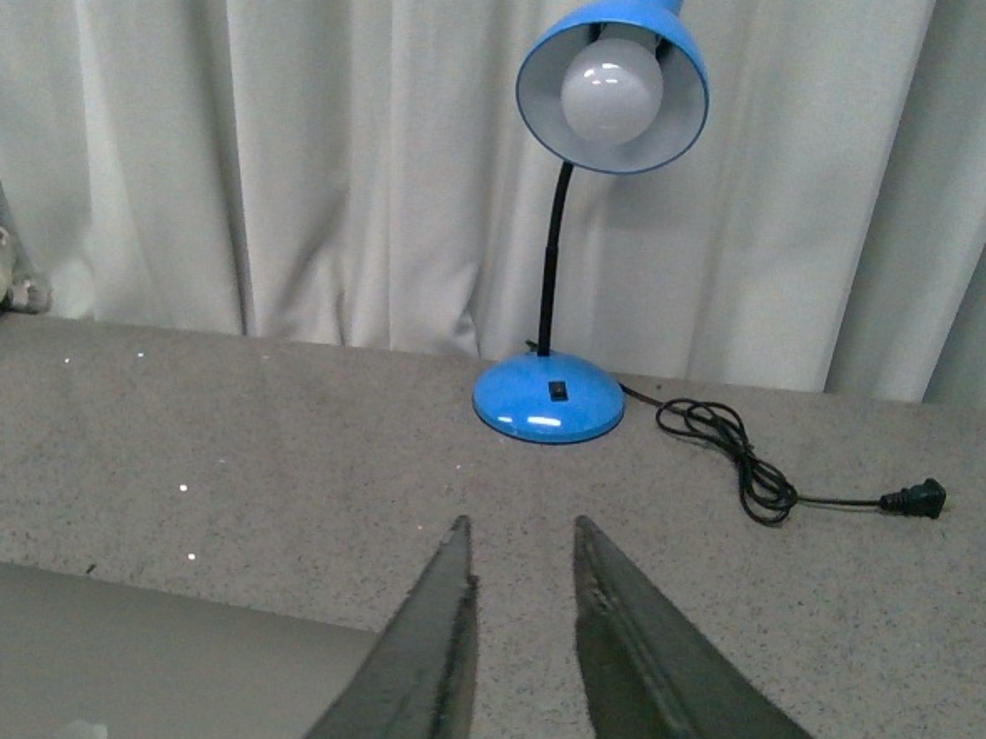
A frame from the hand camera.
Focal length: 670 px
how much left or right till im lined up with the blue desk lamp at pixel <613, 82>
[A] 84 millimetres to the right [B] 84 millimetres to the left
[A] 84 millimetres to the right
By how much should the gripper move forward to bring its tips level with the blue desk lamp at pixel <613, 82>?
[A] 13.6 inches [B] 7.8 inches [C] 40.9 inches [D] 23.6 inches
[A] 13.6 inches
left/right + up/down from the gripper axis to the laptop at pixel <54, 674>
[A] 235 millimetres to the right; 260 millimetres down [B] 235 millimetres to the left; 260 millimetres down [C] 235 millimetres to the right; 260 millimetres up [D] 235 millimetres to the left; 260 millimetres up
[B] 235 millimetres to the left; 260 millimetres down
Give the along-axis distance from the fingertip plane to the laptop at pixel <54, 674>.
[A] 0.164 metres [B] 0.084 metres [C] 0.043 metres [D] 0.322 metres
[A] 0.164 metres
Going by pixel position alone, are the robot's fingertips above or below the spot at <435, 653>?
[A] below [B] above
[B] above
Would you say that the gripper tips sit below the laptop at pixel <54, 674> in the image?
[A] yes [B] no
[B] no
